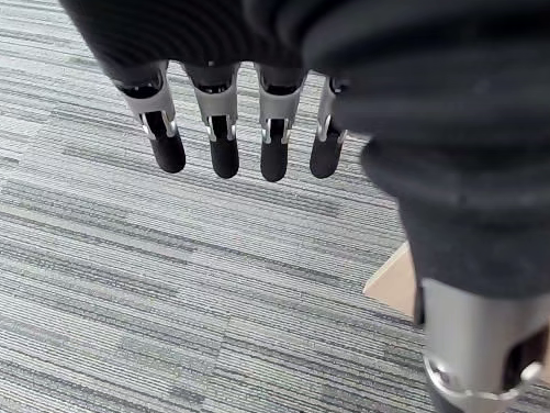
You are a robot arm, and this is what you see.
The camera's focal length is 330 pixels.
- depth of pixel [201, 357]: 46.5cm
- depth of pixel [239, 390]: 44.4cm
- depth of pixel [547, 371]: 37.8cm
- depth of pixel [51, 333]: 47.9cm
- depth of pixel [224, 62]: 7.1cm
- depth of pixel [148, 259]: 53.9cm
